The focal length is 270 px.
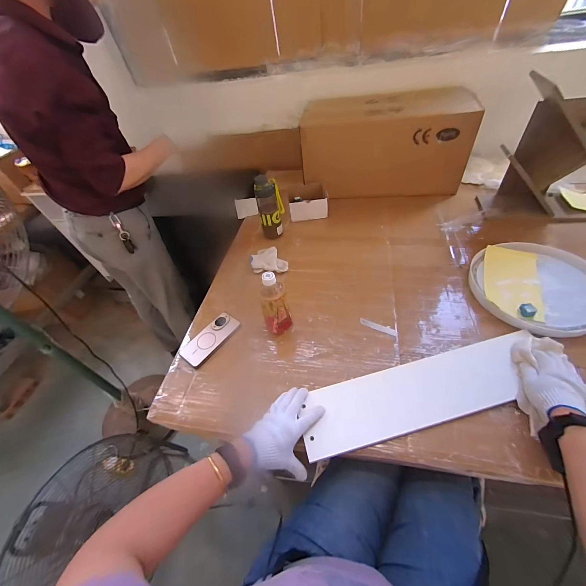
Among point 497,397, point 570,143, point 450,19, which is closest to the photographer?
point 497,397

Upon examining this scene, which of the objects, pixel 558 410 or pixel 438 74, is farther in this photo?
pixel 438 74

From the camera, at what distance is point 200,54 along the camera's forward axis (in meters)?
1.249

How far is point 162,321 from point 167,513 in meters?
1.190

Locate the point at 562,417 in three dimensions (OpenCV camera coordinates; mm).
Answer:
(445, 205, 438)

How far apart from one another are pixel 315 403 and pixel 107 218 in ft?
3.009

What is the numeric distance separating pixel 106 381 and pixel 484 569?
1442 millimetres

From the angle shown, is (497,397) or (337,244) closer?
(497,397)

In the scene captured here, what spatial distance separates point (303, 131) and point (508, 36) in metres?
0.893

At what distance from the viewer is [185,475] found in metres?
0.401

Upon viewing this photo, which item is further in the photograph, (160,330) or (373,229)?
(160,330)

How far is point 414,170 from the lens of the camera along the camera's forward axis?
1017 millimetres

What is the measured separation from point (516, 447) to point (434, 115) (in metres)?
0.975

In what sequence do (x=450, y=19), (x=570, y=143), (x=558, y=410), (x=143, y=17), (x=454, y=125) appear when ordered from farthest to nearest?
(x=143, y=17), (x=450, y=19), (x=454, y=125), (x=570, y=143), (x=558, y=410)

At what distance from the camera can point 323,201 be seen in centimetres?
101.7

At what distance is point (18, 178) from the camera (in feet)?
4.775

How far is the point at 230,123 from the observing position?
1.399m

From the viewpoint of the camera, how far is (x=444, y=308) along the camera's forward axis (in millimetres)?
743

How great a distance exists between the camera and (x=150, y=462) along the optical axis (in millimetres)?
1256

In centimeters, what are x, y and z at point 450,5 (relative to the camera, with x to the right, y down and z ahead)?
(60.6, -110.4, 103.1)

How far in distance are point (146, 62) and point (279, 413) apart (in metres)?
1.659

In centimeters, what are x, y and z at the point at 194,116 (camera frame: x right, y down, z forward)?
(-50.6, -90.8, 139.5)

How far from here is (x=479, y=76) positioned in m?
1.145
